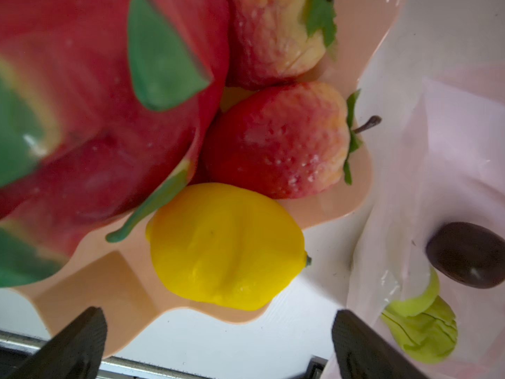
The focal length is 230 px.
A gripper heading camera-right to come level with the dark purple round fruit at (469, 252) halts here. Which error is this, overshot or stopped short?
=> stopped short
If someone wants to set a spoon beside the dark purple round fruit at (469, 252) on the same side as the gripper, which side, right or left, in the camera's view should they use?
=> left
